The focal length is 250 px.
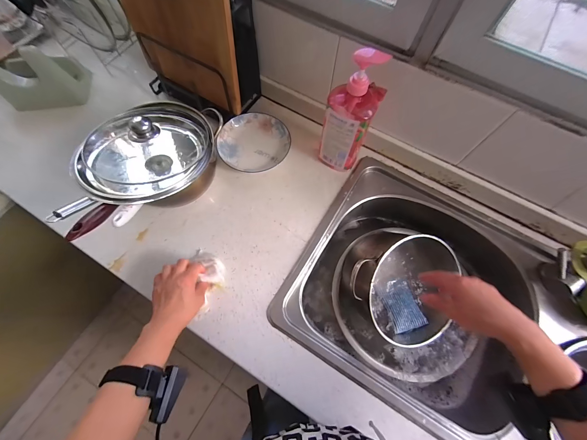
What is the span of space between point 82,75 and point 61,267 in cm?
83.8

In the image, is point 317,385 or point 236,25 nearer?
point 317,385

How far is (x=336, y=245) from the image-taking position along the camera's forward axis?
2.224ft

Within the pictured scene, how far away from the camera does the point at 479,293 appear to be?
339 millimetres

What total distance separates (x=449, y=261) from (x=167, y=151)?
91.9 cm

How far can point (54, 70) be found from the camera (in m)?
0.601

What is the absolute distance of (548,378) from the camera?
276mm

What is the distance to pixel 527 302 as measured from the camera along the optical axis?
1.796 ft

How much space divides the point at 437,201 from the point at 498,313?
0.339 m

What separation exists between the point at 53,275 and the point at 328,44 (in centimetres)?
137.0

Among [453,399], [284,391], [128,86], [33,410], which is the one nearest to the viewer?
[284,391]

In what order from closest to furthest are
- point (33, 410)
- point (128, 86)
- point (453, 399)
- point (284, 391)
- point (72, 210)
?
point (72, 210) < point (284, 391) < point (453, 399) < point (128, 86) < point (33, 410)

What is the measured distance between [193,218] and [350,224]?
412 mm

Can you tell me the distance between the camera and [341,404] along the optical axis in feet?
1.456

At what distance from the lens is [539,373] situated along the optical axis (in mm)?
281

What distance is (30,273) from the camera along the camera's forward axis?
38.94 inches

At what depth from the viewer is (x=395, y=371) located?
54.5 cm

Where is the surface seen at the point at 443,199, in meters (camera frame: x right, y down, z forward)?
(0.358, -0.050, 0.599)

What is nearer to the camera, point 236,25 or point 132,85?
point 236,25

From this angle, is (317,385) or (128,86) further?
(128,86)

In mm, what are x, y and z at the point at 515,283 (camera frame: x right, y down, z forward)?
(500, 143, 566)

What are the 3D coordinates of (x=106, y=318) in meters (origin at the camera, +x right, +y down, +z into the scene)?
(-0.918, 0.485, 1.232)

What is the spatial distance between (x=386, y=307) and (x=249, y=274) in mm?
347
